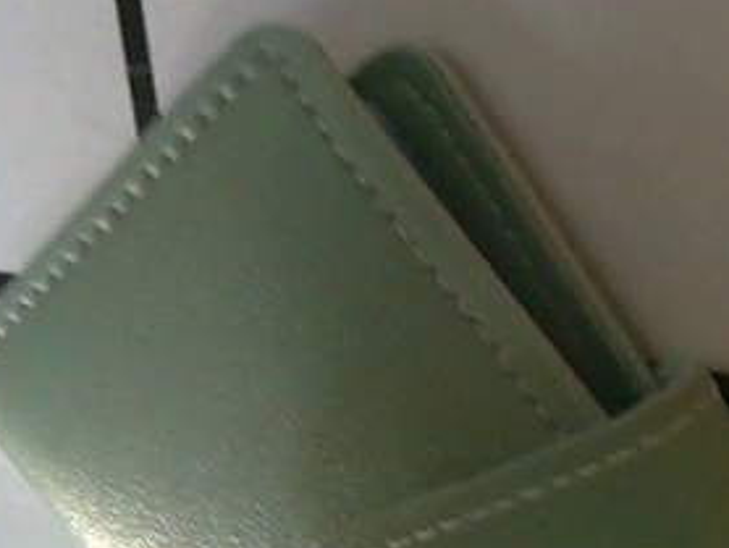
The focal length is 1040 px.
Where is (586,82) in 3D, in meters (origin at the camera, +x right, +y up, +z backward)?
(0.020, 0.018, -0.094)

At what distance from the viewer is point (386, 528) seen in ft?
0.34

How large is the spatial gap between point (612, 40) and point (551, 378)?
0.101 feet

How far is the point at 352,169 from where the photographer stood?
0.308ft

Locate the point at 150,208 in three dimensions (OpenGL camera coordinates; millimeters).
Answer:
(-21, 7, -107)

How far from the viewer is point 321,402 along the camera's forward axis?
10.3 centimetres

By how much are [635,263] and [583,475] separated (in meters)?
0.02

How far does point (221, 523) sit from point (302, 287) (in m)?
0.03

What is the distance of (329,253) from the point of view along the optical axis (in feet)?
0.32

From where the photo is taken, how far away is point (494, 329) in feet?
0.30

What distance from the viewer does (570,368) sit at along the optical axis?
0.300 feet

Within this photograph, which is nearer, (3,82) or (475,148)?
(475,148)

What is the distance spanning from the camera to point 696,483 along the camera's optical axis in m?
0.09

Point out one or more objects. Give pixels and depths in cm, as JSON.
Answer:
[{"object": "card holder", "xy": [329, 473], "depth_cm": 10.5}]

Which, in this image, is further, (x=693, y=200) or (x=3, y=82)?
(x=3, y=82)

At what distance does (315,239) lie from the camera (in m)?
0.10

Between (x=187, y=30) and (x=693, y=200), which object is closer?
(x=693, y=200)
